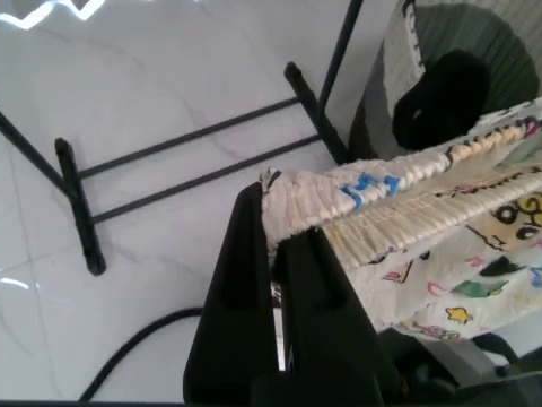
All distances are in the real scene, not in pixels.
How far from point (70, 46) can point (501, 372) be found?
1.320m

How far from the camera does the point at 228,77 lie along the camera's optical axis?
1.151 meters

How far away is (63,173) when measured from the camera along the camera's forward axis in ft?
3.058

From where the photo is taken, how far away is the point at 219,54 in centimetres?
117.8

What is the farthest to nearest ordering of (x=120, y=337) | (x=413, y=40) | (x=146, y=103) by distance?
(x=146, y=103), (x=120, y=337), (x=413, y=40)

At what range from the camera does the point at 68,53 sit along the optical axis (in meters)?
1.103

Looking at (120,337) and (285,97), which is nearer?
(120,337)

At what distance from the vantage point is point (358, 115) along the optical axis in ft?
3.314

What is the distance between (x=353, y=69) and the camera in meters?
1.221

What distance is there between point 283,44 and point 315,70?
0.142 metres

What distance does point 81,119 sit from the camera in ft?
3.377

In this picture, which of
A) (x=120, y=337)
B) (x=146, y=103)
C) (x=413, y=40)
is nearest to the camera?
(x=413, y=40)

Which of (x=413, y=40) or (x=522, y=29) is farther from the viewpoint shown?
(x=522, y=29)

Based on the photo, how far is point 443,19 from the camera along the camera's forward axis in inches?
37.79

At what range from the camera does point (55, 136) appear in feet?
3.276

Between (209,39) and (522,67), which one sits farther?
(209,39)

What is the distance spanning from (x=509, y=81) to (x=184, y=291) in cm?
91.2

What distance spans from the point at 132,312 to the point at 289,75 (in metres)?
0.824

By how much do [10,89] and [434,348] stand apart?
1266 millimetres

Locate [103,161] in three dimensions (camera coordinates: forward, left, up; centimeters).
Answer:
(99.0, 47.0, 11.8)

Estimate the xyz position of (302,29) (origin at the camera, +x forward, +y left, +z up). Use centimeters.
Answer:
(125.6, -10.3, 58.6)

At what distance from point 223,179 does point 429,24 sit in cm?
65.6

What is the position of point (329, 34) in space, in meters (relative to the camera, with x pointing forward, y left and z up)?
(1.260, -0.193, 0.569)
